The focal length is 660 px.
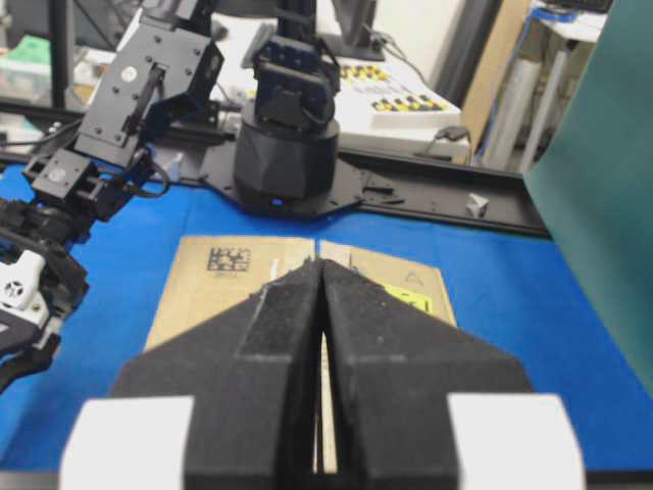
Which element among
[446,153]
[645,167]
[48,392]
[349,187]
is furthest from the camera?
[446,153]

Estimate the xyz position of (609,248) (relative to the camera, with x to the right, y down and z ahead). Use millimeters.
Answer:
(319, -6, 735)

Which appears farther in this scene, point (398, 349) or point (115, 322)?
point (115, 322)

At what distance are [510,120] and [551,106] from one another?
19.1cm

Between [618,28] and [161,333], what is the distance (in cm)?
66.8

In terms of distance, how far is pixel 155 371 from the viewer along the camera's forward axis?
0.306 feet

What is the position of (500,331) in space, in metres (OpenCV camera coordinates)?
(0.180, 0.078, 0.670)

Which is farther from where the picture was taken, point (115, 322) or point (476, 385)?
point (115, 322)

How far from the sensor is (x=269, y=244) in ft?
1.680

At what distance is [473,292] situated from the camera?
2.380 feet

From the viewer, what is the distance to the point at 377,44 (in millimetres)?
1582

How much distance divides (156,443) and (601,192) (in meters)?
0.779

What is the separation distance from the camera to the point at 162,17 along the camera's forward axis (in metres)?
0.476

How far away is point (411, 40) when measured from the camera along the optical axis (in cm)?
273.0

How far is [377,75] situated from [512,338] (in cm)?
89.2

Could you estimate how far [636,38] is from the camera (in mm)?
743

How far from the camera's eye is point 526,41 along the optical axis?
8.824 feet

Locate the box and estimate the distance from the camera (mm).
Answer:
(236, 277), 475 mm
